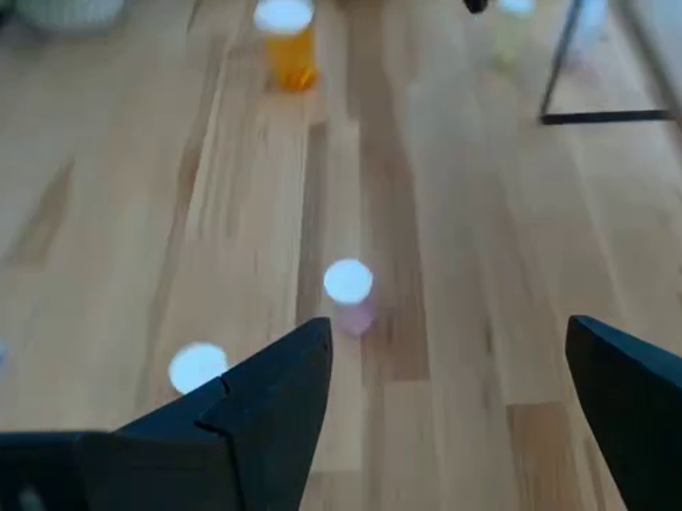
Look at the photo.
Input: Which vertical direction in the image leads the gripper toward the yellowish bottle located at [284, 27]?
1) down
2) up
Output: 2)
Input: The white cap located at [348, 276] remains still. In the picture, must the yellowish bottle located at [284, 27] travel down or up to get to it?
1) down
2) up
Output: 1)
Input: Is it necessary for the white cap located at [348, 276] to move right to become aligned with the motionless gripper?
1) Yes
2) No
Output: 1)
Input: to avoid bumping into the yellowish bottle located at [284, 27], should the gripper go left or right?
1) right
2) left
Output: 1)
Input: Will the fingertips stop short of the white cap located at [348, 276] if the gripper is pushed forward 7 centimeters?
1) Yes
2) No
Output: 1)
